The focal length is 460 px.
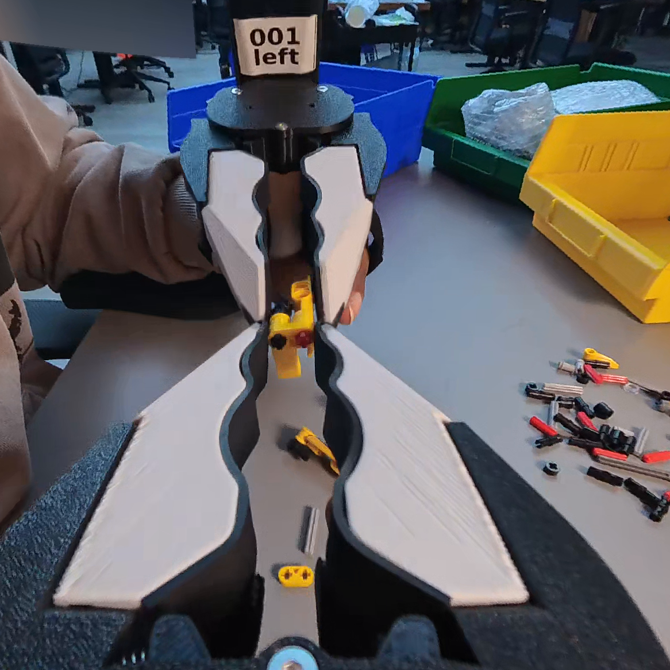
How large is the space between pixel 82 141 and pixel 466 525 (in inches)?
16.28

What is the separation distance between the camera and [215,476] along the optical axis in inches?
3.08

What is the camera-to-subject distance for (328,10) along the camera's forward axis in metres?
2.500

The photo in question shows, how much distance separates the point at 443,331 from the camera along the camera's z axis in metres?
0.362

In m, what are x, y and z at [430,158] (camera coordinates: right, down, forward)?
(0.134, -0.249, 0.712)

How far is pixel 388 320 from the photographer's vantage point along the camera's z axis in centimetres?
37.0

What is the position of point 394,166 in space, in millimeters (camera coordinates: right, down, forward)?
(74, -215, 642)

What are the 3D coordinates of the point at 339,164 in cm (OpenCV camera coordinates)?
(0.1, -7.3, 21.3)

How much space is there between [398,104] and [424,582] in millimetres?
591

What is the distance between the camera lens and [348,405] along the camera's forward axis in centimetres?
10.0

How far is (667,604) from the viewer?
0.659ft

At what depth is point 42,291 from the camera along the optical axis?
0.489 m

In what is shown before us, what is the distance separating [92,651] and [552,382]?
0.318 metres

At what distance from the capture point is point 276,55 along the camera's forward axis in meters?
0.241

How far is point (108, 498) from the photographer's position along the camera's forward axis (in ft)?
0.237
